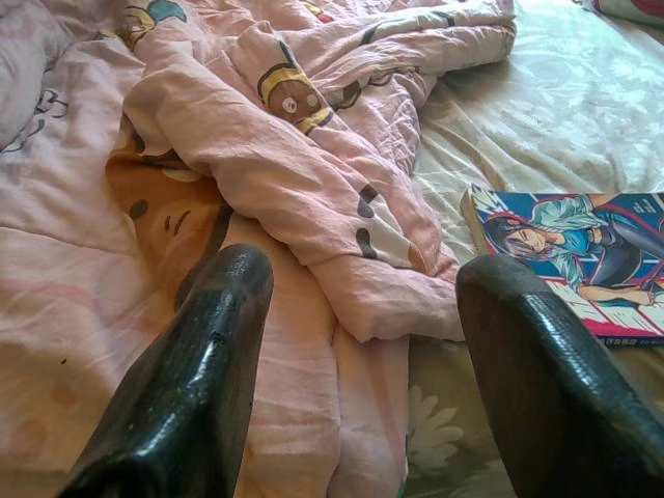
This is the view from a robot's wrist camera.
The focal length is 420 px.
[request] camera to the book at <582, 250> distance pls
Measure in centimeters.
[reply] 34.9 centimeters.
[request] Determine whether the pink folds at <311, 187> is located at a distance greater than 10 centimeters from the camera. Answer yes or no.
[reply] Yes.
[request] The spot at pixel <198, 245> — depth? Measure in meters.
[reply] 0.260 meters.
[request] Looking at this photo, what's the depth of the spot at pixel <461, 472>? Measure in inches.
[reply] 11.5 inches.
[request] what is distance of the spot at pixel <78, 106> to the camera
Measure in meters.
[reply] 0.377 meters.
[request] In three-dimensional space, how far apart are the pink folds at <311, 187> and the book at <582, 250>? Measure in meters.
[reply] 0.242 meters.
